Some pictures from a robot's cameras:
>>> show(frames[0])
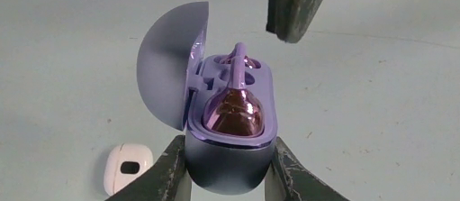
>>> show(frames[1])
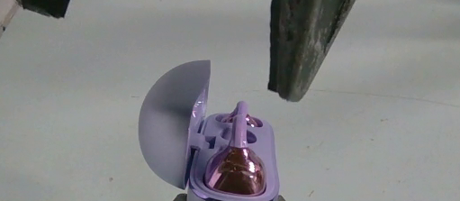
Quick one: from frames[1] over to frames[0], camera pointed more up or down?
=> down
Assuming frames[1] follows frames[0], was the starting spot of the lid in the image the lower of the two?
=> no
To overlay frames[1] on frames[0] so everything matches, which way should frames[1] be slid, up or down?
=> up
